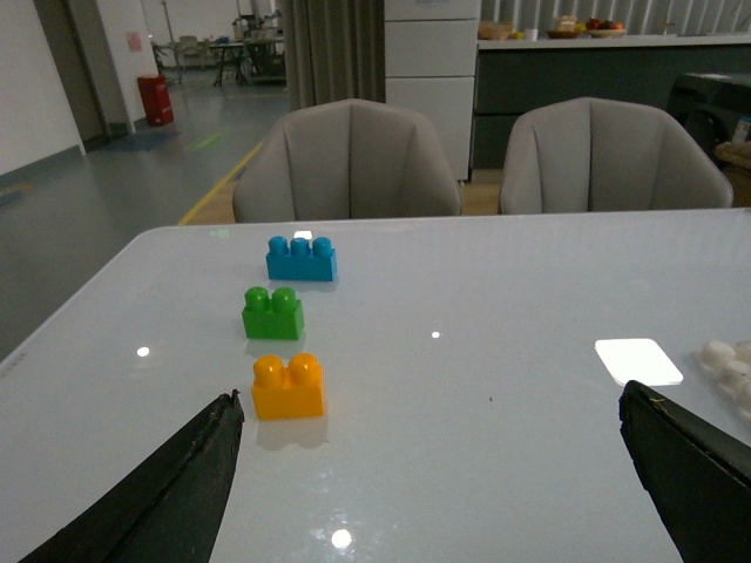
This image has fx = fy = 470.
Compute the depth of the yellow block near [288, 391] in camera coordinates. Approx. 42.3 centimetres.
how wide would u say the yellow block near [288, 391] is Approx. 6.4 centimetres.
